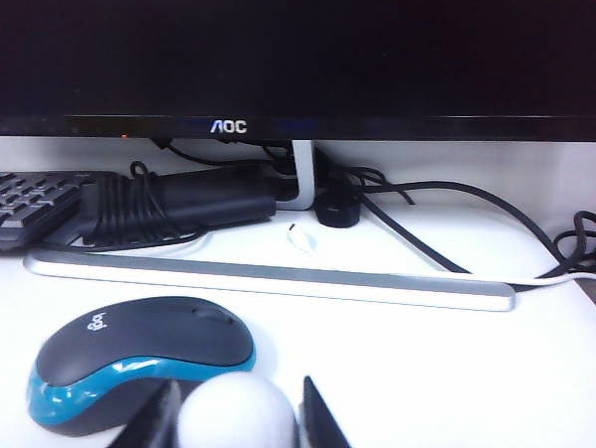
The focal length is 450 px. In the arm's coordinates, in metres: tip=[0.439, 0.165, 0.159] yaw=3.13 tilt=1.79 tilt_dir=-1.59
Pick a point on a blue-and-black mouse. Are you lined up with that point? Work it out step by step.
Blue-and-black mouse: pixel (141, 360)
Going straight down, the gripper lands at: (242, 391)
Error right in the picture ≈ -0.050 m
Error up in the picture ≈ 0.071 m
Picture right, in the arm's axes = (cos(yaw), sin(yaw)) = (cos(3.13), sin(3.13)) = (-1.000, 0.012)
Picture up, in the arm's axes = (-sin(yaw), cos(yaw)) = (-0.012, -1.000)
Move = error right × picture right + error up × picture up = -0.050 × (-1.000, 0.012) + 0.071 × (-0.012, -1.000) = (0.049, -0.072) m
New position = tip + move = (0.439, 0.165) + (0.049, -0.072) = (0.488, 0.093) m
Length of the move = √(0.049² + (-0.072)²) = 0.087 m
Lined up (within 0.02 m)? 0.087 ≥ 0.02, so no
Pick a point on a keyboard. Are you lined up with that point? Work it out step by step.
Keyboard: pixel (11, 205)
Going straight down, the gripper lands at: (242, 391)
Error right in the picture ≈ -0.201 m
Error up in the picture ≈ 0.241 m
Picture right, in the arm's axes = (cos(yaw), sin(yaw)) = (cos(3.13), sin(3.13)) = (-1.000, 0.012)
Picture up, in the arm's axes = (-sin(yaw), cos(yaw)) = (-0.012, -1.000)
Move = error right × picture right + error up × picture up = -0.201 × (-1.000, 0.012) + 0.241 × (-0.012, -1.000) = (0.198, -0.243) m
New position = tip + move = (0.439, 0.165) + (0.198, -0.243) = (0.637, -0.078) m
Length of the move = √(0.198² + (-0.243)²) = 0.313 m
Lined up (within 0.02 m)? 0.313 ≥ 0.02, so no
